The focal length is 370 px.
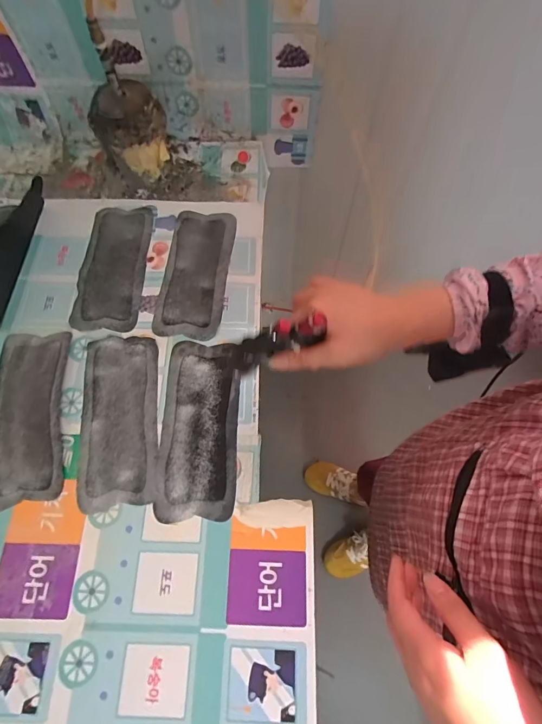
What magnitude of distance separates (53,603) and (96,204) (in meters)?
0.56

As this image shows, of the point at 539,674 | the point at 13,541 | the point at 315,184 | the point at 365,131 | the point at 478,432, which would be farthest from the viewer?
the point at 315,184

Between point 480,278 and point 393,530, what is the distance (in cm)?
36.2

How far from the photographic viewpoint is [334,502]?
3.724 feet

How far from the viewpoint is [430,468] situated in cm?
41.5

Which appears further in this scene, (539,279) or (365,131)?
(365,131)

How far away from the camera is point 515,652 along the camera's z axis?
0.868 ft

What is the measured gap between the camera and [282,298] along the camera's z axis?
3.752 feet

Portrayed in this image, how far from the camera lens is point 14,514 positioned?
0.43 meters

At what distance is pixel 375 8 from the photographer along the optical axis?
1.628 feet

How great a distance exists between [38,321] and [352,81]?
60.0cm

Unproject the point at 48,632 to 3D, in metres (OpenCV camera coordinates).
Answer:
(-0.237, 0.287, 0.391)

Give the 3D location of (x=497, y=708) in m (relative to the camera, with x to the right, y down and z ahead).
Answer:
(0.128, 0.195, 0.207)

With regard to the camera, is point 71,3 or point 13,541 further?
point 71,3

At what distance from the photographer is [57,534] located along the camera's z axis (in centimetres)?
42.3

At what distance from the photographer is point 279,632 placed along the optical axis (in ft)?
1.29

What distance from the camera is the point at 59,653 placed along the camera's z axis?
1.266ft

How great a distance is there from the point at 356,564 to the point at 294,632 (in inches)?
28.89

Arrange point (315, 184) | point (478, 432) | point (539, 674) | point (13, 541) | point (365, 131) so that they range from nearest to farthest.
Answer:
point (539, 674)
point (478, 432)
point (13, 541)
point (365, 131)
point (315, 184)

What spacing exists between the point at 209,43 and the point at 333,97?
20.6 cm

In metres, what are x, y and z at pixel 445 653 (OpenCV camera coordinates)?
(0.112, 0.187, 0.236)

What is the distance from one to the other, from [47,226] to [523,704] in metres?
0.74

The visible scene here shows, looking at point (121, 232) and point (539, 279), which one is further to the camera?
point (121, 232)
